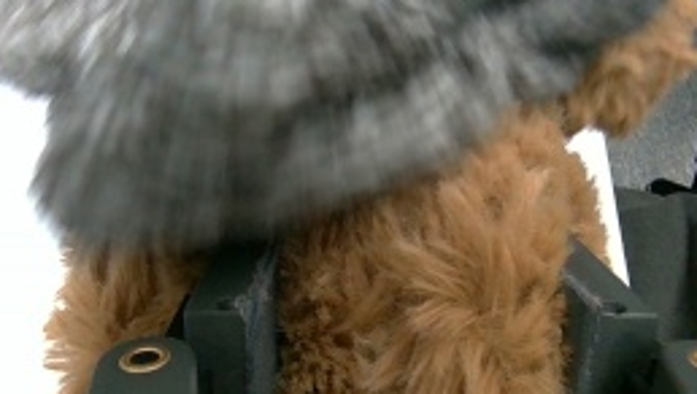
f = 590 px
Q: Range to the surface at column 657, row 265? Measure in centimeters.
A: 34.1
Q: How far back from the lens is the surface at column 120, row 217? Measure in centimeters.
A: 8.6
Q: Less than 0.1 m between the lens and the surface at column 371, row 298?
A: Yes.
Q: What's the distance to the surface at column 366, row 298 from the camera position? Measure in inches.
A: 3.1
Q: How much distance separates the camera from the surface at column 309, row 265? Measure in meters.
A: 0.082
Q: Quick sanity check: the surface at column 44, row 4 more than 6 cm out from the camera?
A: Yes.
